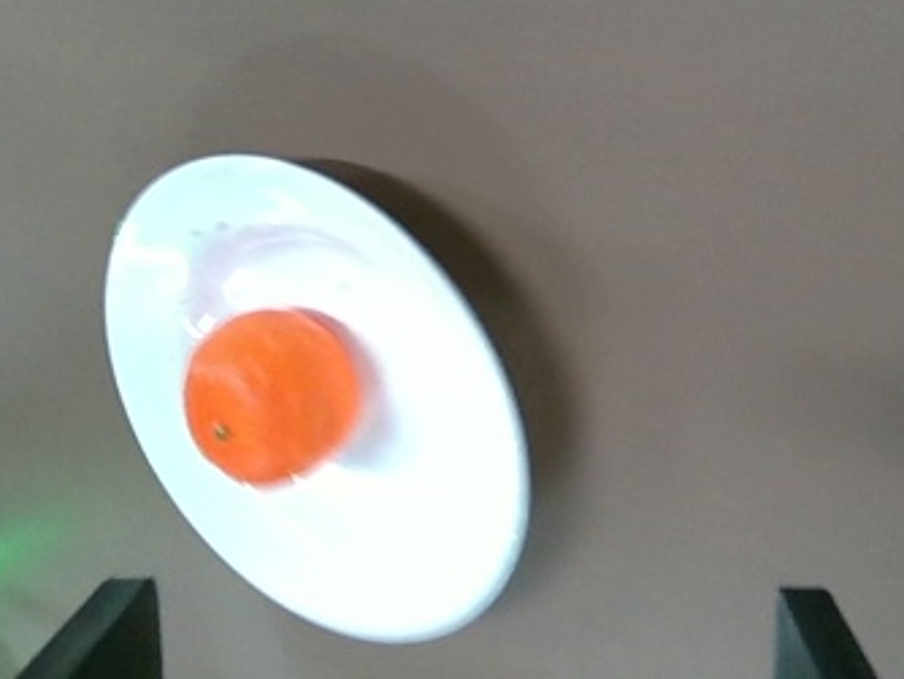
- Would you mind estimating how wide the orange is? Round it.
- approx. 3 inches
- So how far away from us is the orange in this picture? Round it.
- approx. 16 inches
- From this vantage point, how far off is the plate? Round it.
- approx. 18 inches
